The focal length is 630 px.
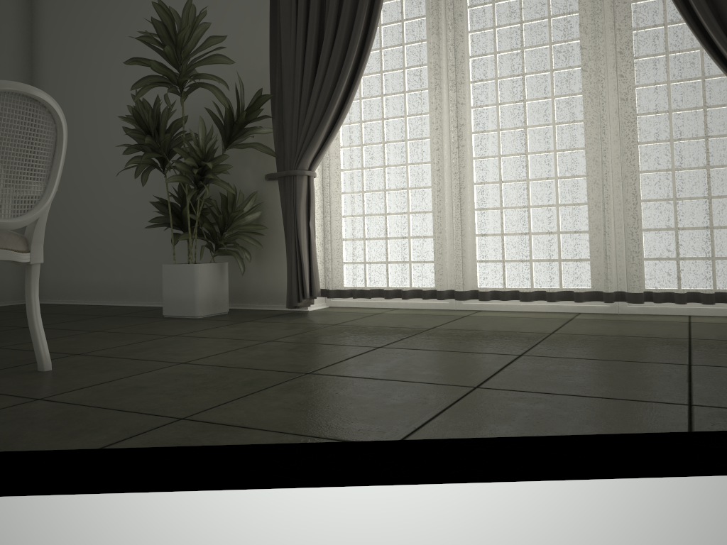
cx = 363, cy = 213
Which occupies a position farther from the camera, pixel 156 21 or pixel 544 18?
pixel 156 21

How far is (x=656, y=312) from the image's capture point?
11.7ft

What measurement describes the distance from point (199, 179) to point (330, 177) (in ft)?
2.81

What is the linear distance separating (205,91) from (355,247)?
1820mm

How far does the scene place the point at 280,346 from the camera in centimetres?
283

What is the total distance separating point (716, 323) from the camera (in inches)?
125

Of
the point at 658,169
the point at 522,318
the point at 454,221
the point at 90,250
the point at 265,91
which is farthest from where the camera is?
the point at 90,250

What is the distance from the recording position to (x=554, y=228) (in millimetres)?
3534

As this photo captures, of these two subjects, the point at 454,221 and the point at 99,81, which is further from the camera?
the point at 99,81

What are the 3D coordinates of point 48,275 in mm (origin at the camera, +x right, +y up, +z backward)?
(-2841, -564, -5656)

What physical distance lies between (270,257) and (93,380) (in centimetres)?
237

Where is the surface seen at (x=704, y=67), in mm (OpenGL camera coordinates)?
(1744, 748, -3205)

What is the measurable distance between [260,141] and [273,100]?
0.41m

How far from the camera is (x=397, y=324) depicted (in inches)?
137

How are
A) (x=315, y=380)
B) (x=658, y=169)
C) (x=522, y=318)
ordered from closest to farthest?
1. (x=315, y=380)
2. (x=658, y=169)
3. (x=522, y=318)

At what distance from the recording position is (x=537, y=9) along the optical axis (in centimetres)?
367

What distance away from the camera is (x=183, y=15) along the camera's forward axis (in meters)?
4.04

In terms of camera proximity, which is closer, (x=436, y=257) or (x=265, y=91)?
(x=436, y=257)

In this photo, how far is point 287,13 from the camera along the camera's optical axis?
4262 mm

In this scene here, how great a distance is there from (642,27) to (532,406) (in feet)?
9.25

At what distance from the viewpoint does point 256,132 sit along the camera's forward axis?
435cm

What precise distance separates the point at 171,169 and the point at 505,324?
2984 millimetres

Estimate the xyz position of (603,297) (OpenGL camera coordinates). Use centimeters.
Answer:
(133, -47, -347)
